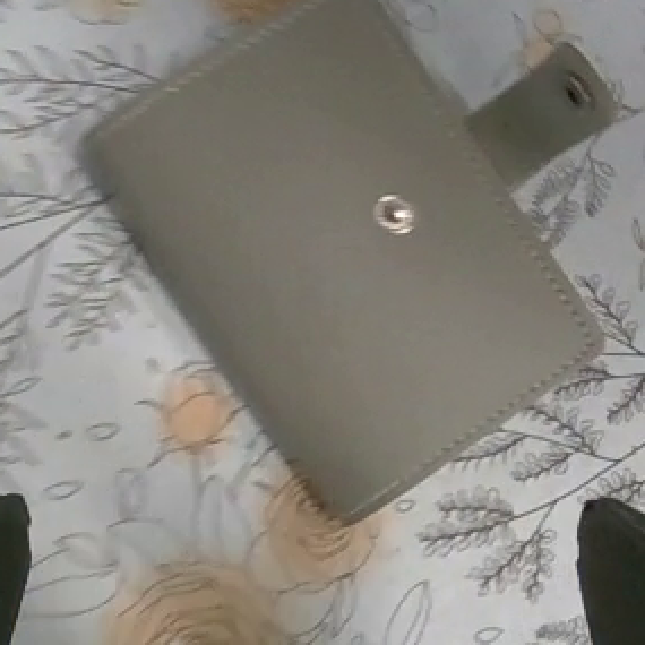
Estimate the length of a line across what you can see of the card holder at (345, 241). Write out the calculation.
Real size ≈ 10.3 cm
Opposite edges: (201, 341), (596, 73)
Size in the image = √((596 - 201)² + (341 - 73)²) = 477 px
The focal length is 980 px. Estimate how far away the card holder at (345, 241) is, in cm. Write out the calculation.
Distance = focal length × real size / size in the image = 980 × 10.3 / 477 = 21.2 cm
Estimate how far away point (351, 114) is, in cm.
21.4
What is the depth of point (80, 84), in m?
0.23
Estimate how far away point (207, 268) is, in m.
0.21
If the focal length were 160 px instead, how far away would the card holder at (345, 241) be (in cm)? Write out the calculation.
Distance = focal length × real size / size in the image = 160 × 10.3 / 477 = 3.5 cm
